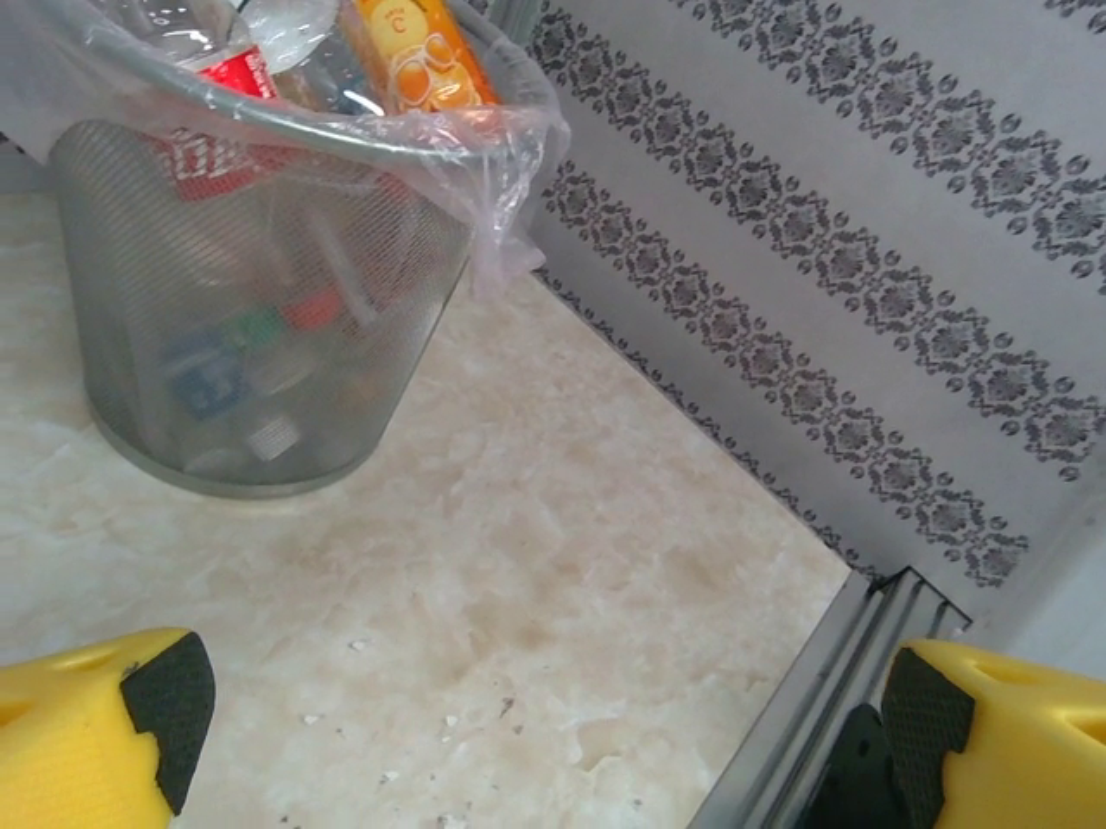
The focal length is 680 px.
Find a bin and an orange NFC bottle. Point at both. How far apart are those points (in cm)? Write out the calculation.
Bin: pixel (260, 318), depth ≈ 33.7 cm
Orange NFC bottle: pixel (424, 64), depth ≈ 33.9 cm
Offset across the image ≈ 15.1 cm
Depth offset = 33.9 − 33.7 = 0.2 cm
Total distance = √(offset across the image² + depth offset²) = √(15.1² + 0.2²) = 15.1 cm
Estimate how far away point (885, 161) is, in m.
0.606
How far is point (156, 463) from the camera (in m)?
0.428
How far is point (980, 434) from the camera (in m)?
0.624
